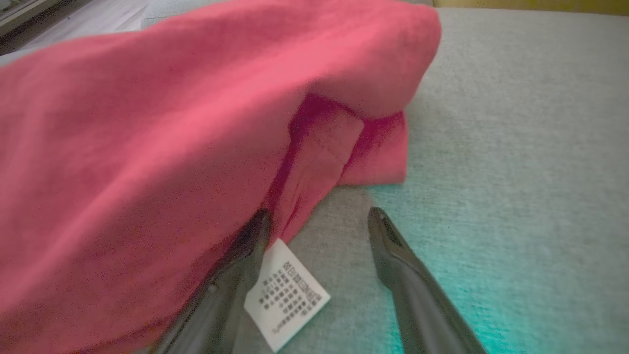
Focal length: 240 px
The z-distance from the camera to the spot at pixel (88, 21) is 1.6 m.
Seen from the camera, the spot at pixel (92, 13) lies at a depth of 1.7 m.
The Euclidean distance from the spot at pixel (88, 21) to the spot at pixel (92, 13) measures 0.2 m.
